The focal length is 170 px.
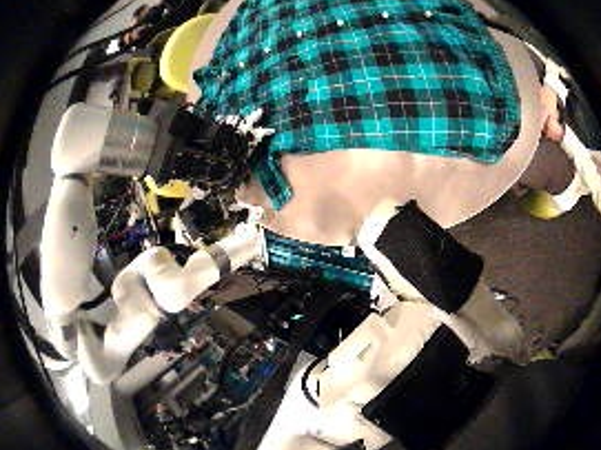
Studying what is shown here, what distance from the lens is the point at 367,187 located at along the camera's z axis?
0.255 m

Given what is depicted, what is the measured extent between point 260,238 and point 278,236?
6.3 cm

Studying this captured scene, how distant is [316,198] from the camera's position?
1.016ft

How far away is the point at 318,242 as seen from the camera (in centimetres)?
33.9

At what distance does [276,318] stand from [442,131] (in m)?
0.424

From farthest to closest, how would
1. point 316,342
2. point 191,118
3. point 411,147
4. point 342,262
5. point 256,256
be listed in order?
point 256,256
point 342,262
point 316,342
point 411,147
point 191,118

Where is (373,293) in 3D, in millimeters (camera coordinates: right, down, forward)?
(179, 168, 368)

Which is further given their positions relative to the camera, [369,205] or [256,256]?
[256,256]

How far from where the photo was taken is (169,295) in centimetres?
29.6

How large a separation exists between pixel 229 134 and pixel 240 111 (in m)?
0.185

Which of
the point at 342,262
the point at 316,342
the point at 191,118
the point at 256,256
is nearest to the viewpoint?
the point at 191,118

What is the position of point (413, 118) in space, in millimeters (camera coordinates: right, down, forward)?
(152, -150, 178)

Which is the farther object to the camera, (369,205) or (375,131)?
(369,205)

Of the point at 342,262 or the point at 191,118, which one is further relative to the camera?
the point at 342,262

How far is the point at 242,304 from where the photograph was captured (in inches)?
16.79

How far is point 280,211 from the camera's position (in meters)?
0.365

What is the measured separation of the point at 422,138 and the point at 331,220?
0.661ft

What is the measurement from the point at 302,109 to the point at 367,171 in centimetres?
15.6

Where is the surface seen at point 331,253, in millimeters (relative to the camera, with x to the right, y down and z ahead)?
(78, 73, 415)

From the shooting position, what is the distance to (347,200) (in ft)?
0.917

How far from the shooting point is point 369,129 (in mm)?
218

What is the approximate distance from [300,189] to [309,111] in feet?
0.465

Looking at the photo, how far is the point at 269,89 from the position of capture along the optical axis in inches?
10.85
